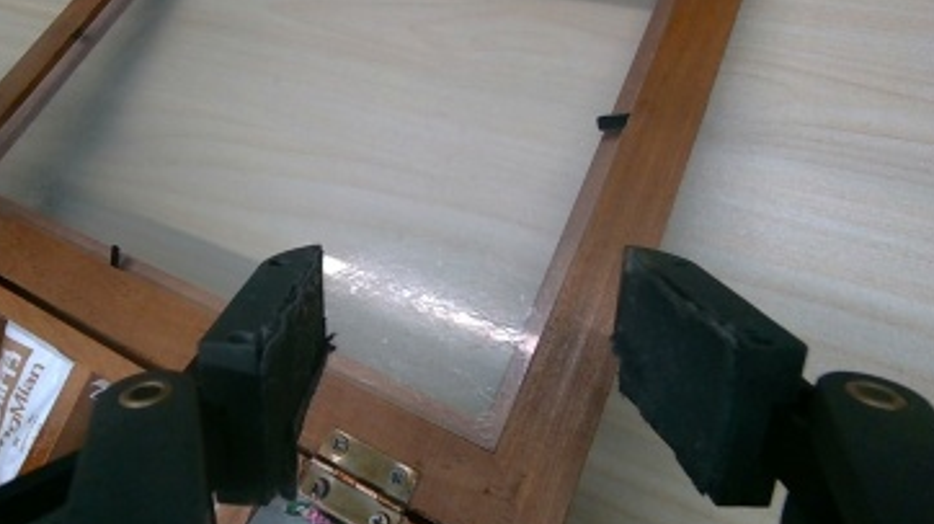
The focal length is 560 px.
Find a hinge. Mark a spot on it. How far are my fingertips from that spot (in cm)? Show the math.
Where the fingertips would meet: at (466, 280), depth ≈ 11.2 cm
Hinge: at (357, 483), depth ≈ 12.2 cm
Forward = object depth - fingertip depth = 12.2 - 11.2 = 1.0 cm
Right of the fingertips ≈ -2.3 cm
Down from the fingertips ≈ 4.5 cm
Total distance = √(forward² + right² + down²) = √(1.0² + (-2.3)² + 4.5²) = 5.2 cm
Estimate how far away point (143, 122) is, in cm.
24.9
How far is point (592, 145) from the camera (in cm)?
18.2
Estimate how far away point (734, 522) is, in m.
0.141
